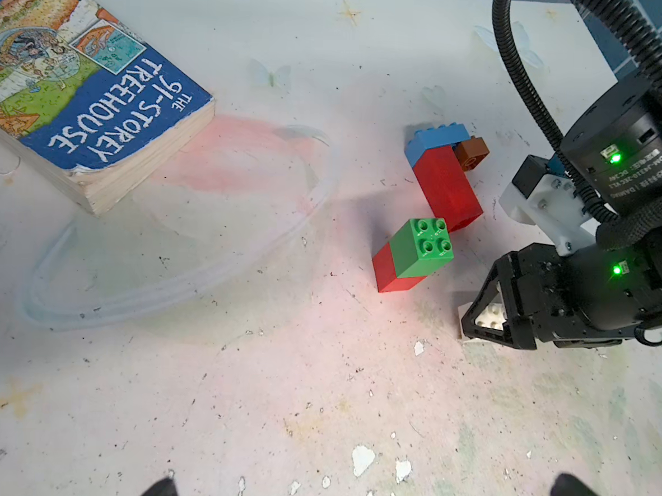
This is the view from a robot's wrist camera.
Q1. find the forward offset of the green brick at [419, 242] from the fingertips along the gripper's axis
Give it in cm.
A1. 19.7 cm

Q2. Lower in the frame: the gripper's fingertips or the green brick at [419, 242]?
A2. the gripper's fingertips

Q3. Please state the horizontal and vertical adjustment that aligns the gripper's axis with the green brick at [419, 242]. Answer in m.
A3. 0.041 m to the right / 0.024 m down

